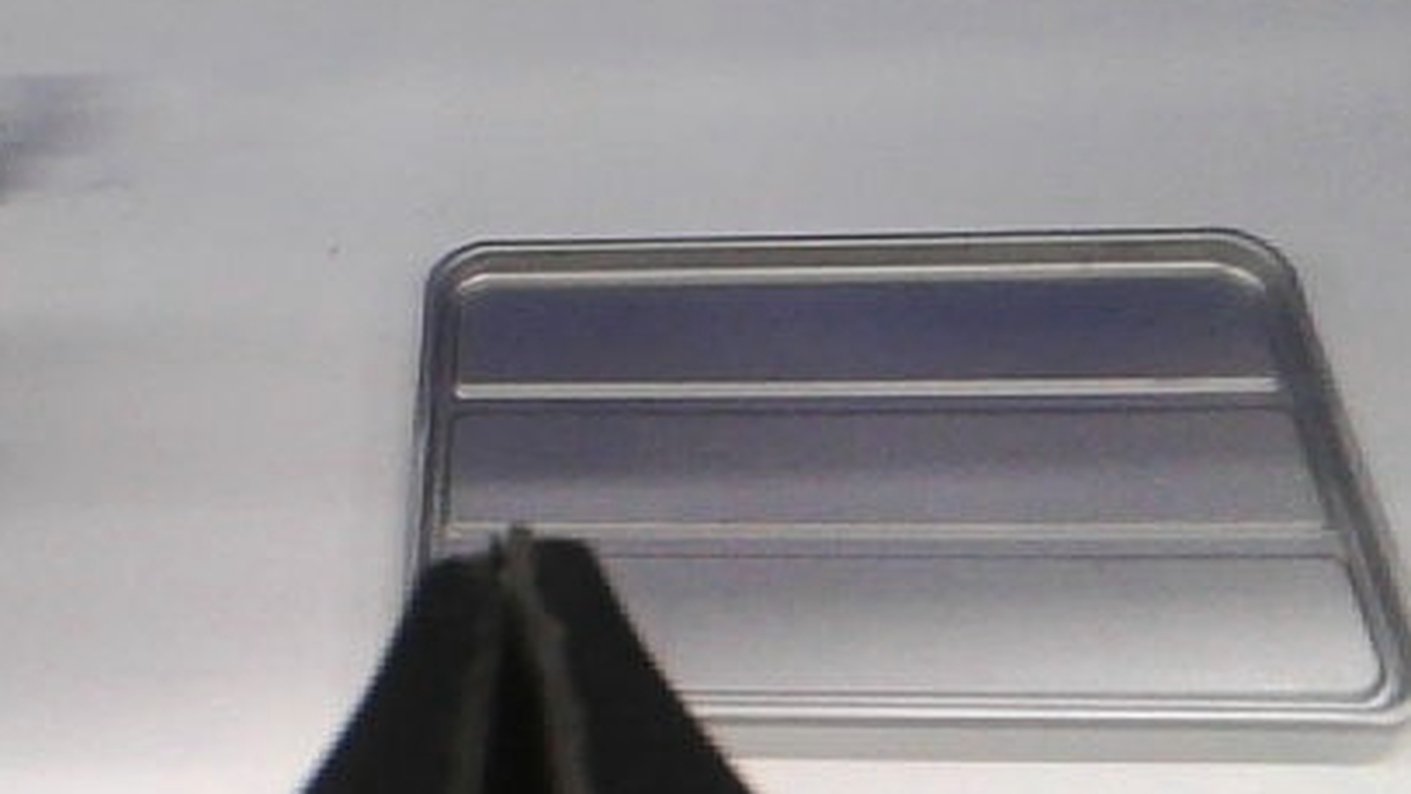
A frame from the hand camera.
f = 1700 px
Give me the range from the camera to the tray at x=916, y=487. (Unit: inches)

About 16.9 inches.

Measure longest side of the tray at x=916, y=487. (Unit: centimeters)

About 23.0 centimeters.

